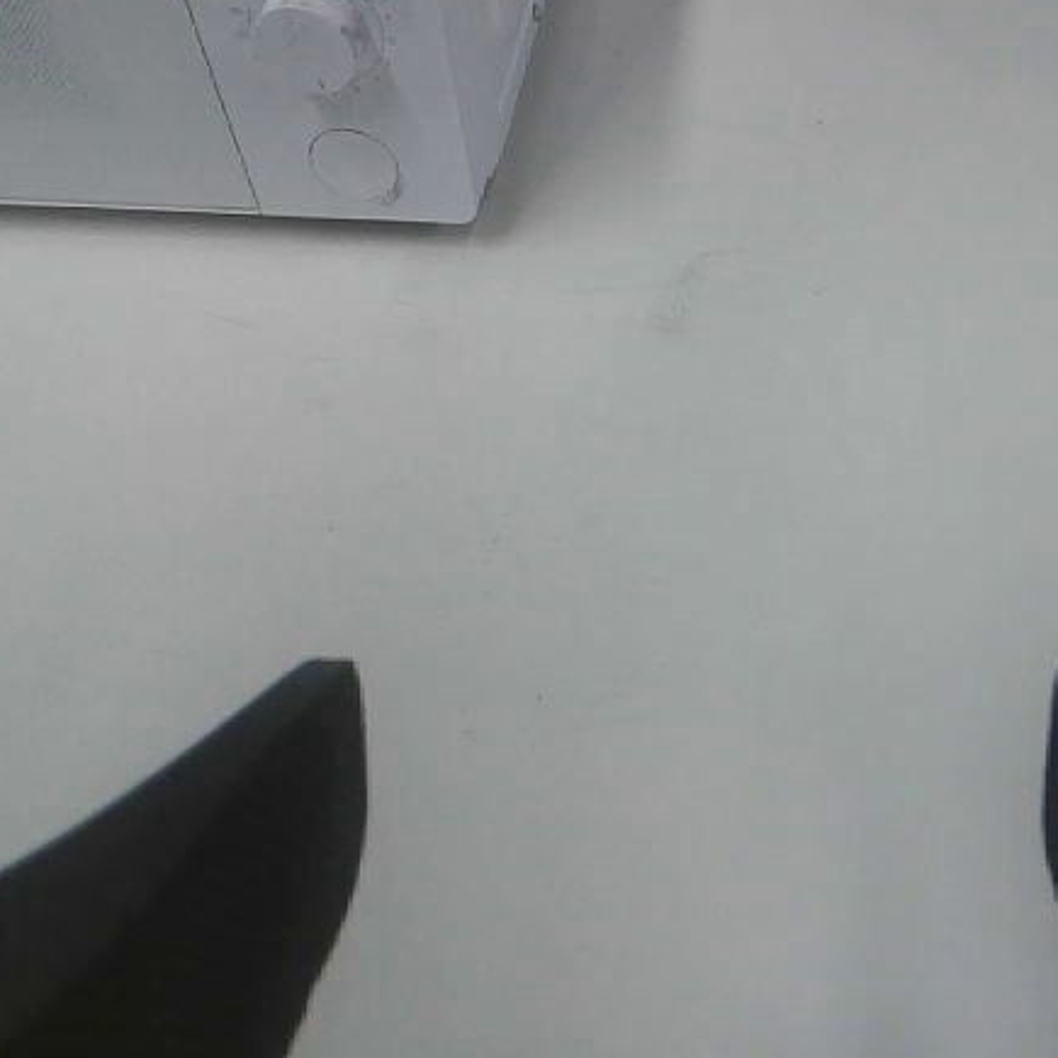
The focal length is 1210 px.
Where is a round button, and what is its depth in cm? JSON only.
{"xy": [356, 164], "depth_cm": 49.9}
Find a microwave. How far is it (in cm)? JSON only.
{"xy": [166, 49], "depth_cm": 46.6}
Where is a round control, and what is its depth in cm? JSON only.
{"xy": [317, 47], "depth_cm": 44.0}
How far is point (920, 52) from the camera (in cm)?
64.3
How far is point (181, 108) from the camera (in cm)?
48.5
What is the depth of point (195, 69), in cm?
47.1
